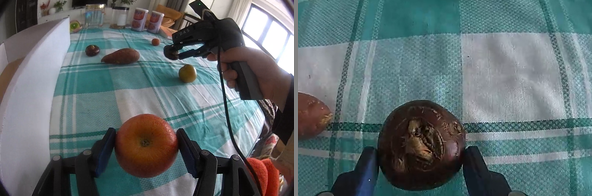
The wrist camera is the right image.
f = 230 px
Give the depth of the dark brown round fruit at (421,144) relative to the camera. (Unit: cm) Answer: 10.8cm.
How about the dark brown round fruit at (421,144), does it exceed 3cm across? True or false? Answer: True
